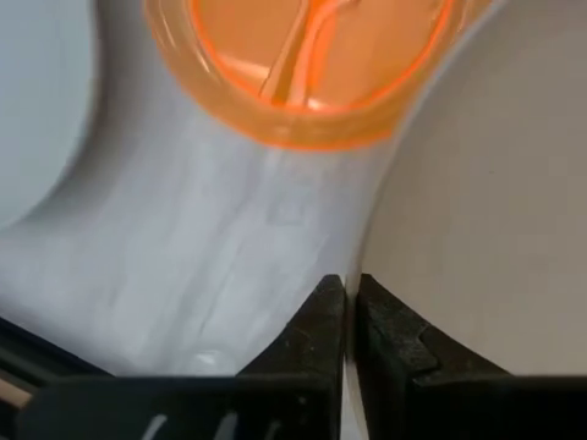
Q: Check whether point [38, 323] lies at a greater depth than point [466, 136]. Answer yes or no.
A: Yes
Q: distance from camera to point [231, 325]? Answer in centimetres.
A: In this image, the depth of point [231, 325] is roughly 22.8 centimeters.
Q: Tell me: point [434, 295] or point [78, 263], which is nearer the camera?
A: Between point [434, 295] and point [78, 263], the lens is nearest to point [434, 295].
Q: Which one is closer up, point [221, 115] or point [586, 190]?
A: Depth-wise, of point [221, 115] and point [586, 190], the nearer is point [586, 190].
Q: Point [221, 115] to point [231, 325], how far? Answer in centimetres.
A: The segment joining point [221, 115] and point [231, 325] has a length of 11.6 centimeters.
